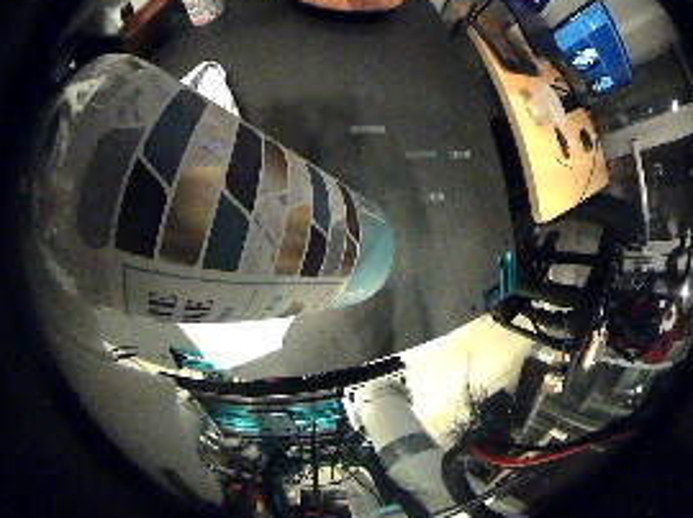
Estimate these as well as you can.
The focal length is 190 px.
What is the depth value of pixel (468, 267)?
27.2 cm
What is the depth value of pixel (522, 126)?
26.2 cm
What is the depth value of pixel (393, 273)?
25.4 cm
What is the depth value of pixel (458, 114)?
22.9 cm
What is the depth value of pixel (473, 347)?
131.9 cm
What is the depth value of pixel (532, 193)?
30.4 cm
